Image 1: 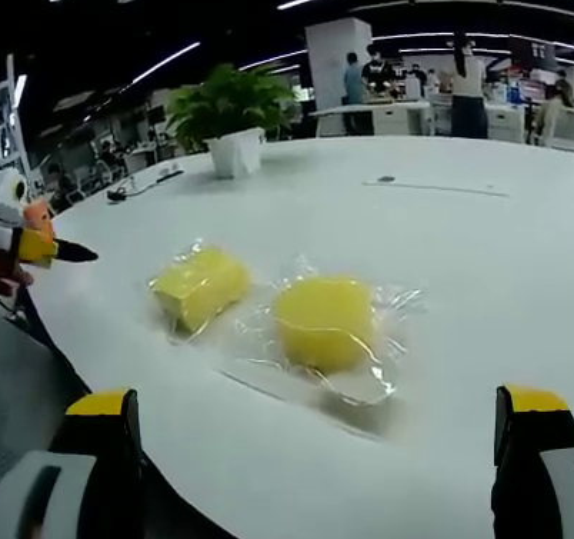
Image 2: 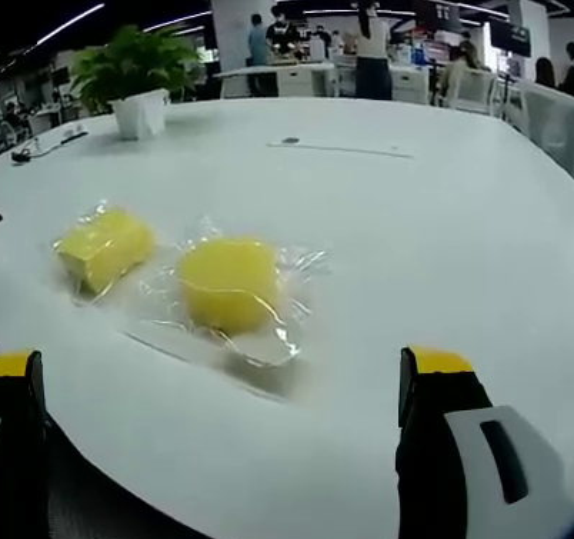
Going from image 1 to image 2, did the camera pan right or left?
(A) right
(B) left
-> (A)
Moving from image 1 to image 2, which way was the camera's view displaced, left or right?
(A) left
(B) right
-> (B)
